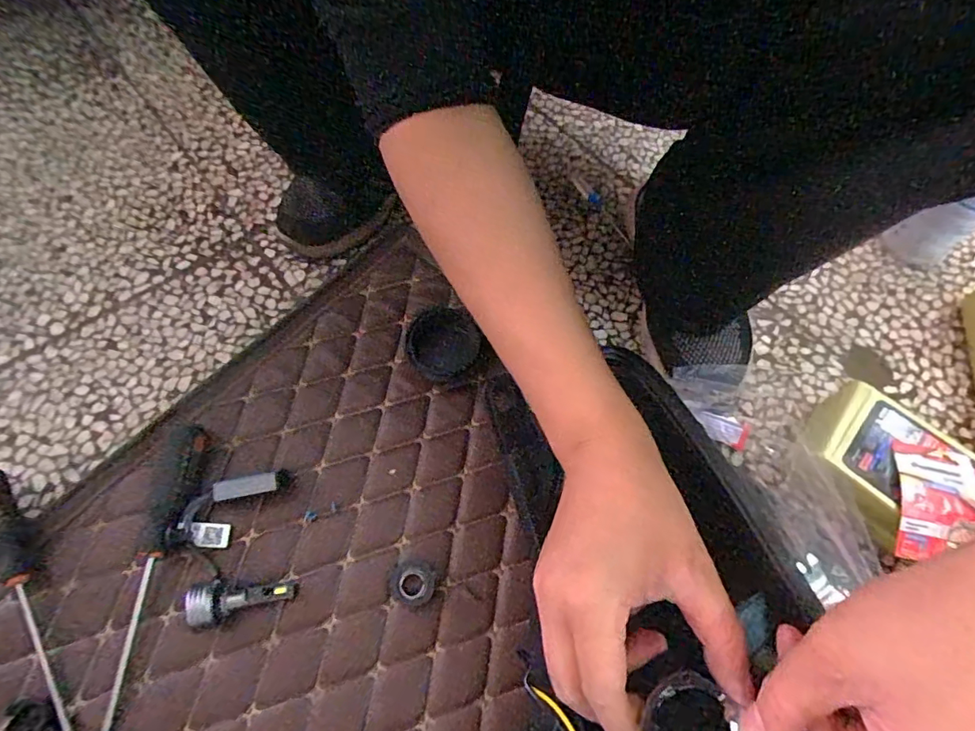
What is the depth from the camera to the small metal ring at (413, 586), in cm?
40.5
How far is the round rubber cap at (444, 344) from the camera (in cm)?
49.6
